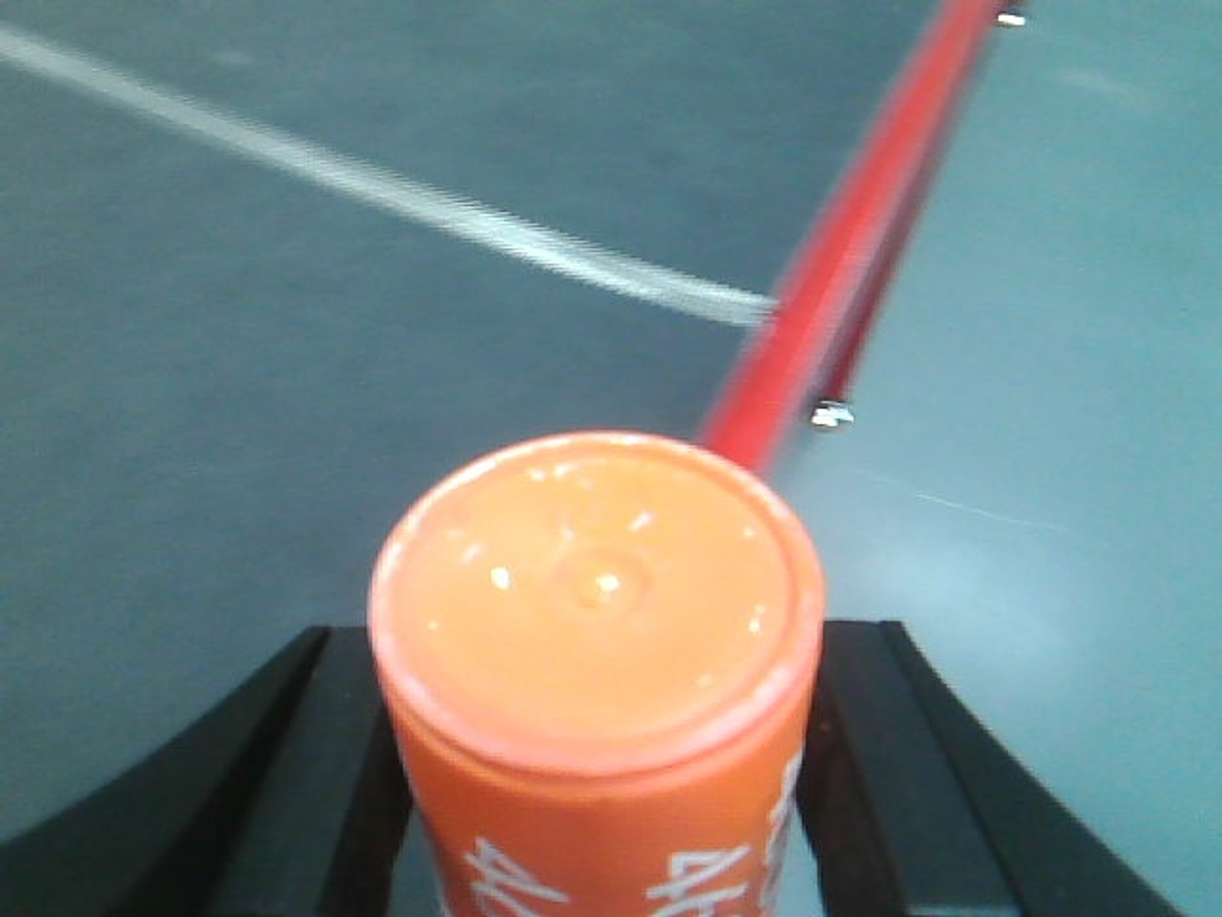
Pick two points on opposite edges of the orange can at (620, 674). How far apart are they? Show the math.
Physical size ≈ 4.2 cm
Edges: (377, 674), (816, 674)
Size in the image = 816 − 377 = 439 px
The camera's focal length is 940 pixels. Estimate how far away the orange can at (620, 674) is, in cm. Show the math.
Distance = focal length × physical size ÷ size in the image = 940 × 4.2 ÷ 439 = 9.0 cm
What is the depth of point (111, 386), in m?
0.531
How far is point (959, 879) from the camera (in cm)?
7.4
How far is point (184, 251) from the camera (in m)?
0.612
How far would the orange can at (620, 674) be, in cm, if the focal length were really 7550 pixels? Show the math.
Distance = focal length × physical size ÷ size in the image = 7550 × 4.2 ÷ 439 = 72.2 cm
